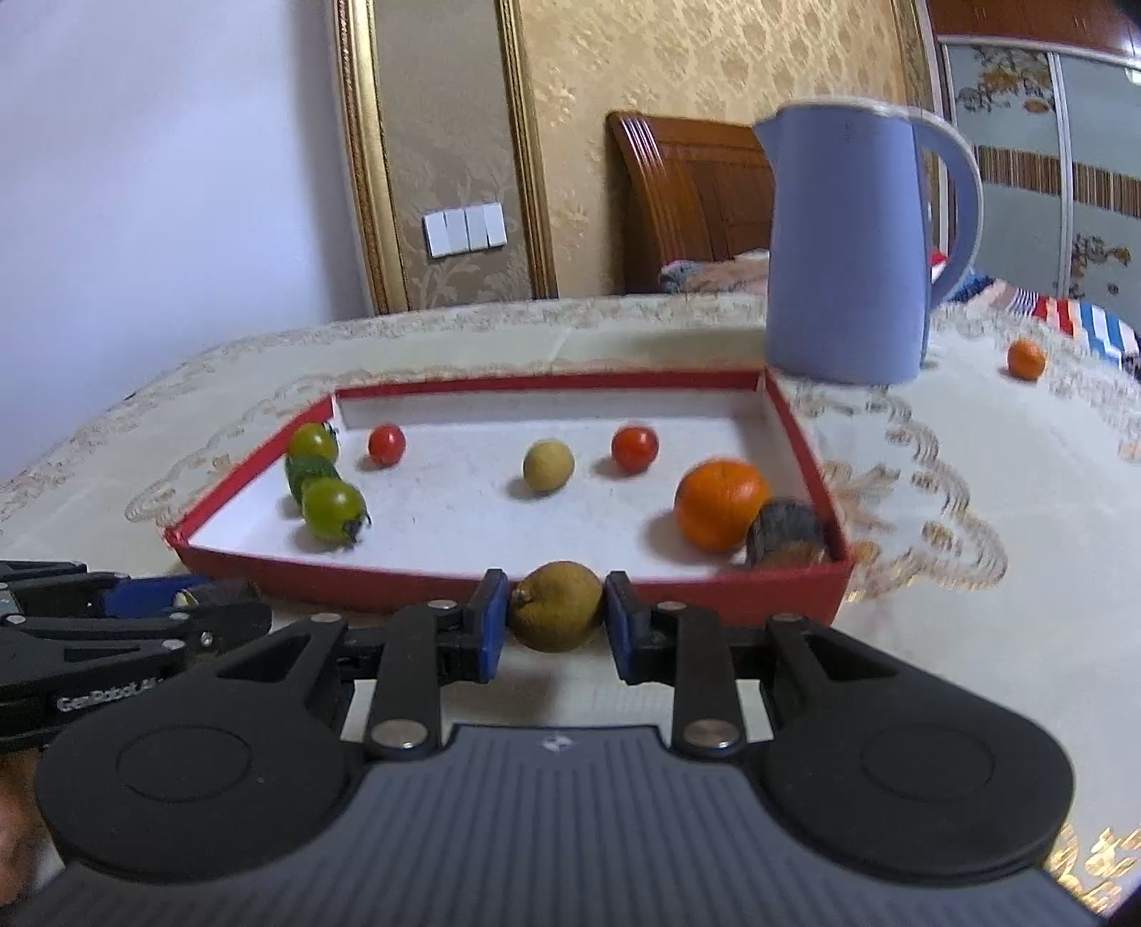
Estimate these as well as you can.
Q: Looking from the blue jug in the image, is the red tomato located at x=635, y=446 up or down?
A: down
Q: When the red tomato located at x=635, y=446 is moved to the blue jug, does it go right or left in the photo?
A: right
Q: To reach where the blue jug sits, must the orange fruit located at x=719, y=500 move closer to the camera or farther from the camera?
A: farther
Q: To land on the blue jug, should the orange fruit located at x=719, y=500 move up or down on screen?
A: up
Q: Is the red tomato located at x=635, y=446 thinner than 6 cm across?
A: yes
